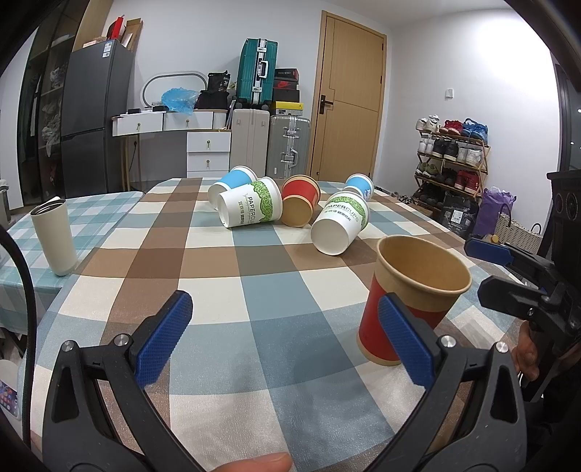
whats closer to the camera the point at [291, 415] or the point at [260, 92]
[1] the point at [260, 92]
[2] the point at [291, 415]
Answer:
[2] the point at [291, 415]
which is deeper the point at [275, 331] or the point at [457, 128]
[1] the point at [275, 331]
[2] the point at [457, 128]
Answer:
[2] the point at [457, 128]
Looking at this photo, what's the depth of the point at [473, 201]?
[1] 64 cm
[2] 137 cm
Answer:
[2] 137 cm
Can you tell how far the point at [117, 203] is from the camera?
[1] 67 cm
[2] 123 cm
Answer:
[1] 67 cm
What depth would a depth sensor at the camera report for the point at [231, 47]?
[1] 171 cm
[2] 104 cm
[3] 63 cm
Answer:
[1] 171 cm
